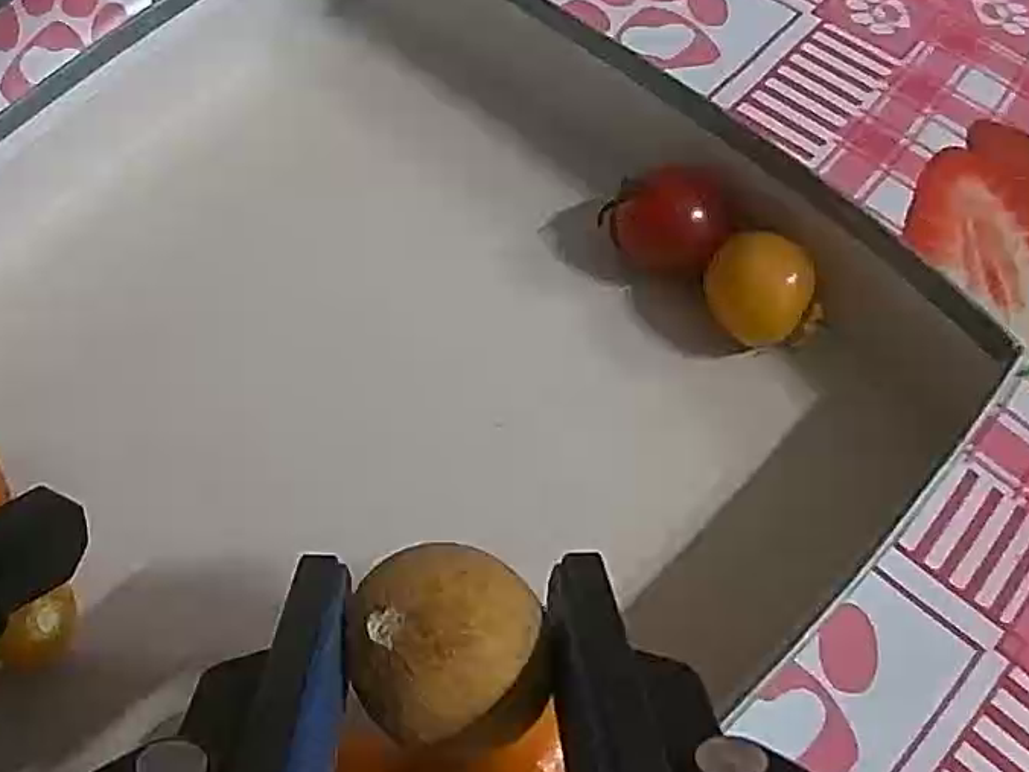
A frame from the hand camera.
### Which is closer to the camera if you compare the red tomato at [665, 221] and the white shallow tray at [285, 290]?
red tomato

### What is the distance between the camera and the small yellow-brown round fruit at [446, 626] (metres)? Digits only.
0.101

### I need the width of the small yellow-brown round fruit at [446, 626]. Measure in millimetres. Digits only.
22

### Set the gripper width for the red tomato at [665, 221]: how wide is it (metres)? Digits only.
0.023

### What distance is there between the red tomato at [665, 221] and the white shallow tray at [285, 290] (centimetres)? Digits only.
8.8

